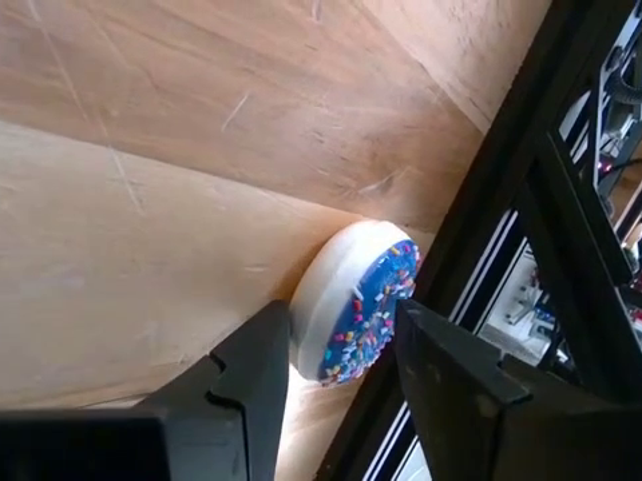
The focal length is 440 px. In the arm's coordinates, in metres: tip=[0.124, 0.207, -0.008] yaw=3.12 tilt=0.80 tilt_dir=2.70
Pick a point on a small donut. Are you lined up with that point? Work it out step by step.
Small donut: pixel (355, 286)
Where the gripper would land, going straight down: (346, 316)
Error right in the image ≈ 0.005 m
Error up in the image ≈ 0.006 m
Image right, in the arm's axes = (cos(yaw), sin(yaw)) = (cos(3.12), sin(3.12)) = (-1.000, 0.022)
Image up, in the arm's axes = (-sin(yaw), cos(yaw)) = (-0.022, -1.000)
Move = error right × image right + error up × image up = 0.005 × (-1.000, 0.022) + 0.006 × (-0.022, -1.000) = (-0.005, -0.006) m
Target = tip + move = (0.124, 0.207) + (-0.005, -0.006) = (0.119, 0.201) m
Length of the move = √((-0.005)² + (-0.006)²) = 0.008 m
Lined up (within 0.02 m)? 0.008 < 0.02, so yes
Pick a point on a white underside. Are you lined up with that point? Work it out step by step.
White underside: pixel (310, 310)
Where the gripper would land, going straight down: (346, 316)
Error right in the image ≈ -0.006 m
Error up in the image ≈ 0.002 m
Image right, in the arm's axes = (cos(yaw), sin(yaw)) = (cos(3.12), sin(3.12)) = (-1.000, 0.022)
Image up, in the arm's axes = (-sin(yaw), cos(yaw)) = (-0.022, -1.000)
Move = error right × image right + error up × image up = -0.006 × (-1.000, 0.022) + 0.002 × (-0.022, -1.000) = (0.006, -0.002) m
Target = tip + move = (0.124, 0.207) + (0.006, -0.002) = (0.130, 0.205) m
Length of the move = √(0.006² + (-0.002)²) = 0.006 m
Lined up (within 0.02 m)? 0.006 < 0.02, so yes
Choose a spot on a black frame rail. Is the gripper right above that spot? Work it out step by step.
Black frame rail: pixel (499, 269)
Where the gripper would land, going straight down: (346, 316)
Error right in the image ≈ 0.097 m
Error up in the image ≈ -0.040 m, after correcting for the viewing angle (in raw pixels, the point is above the landing spot)
Image right, in the arm's axes = (cos(yaw), sin(yaw)) = (cos(3.12), sin(3.12)) = (-1.000, 0.022)
Image up, in the arm's axes = (-sin(yaw), cos(yaw)) = (-0.022, -1.000)
Move = error right × image right + error up × image up = 0.097 × (-1.000, 0.022) + (-0.040) × (-0.022, -1.000) = (-0.096, 0.042) m
Target = tip + move = (0.124, 0.207) + (-0.096, 0.042) = (0.028, 0.249) m
Length of the move = √((-0.096)² + 0.042²) = 0.105 m
Lined up (within 0.02 m)? 0.105 ≥ 0.02, so no
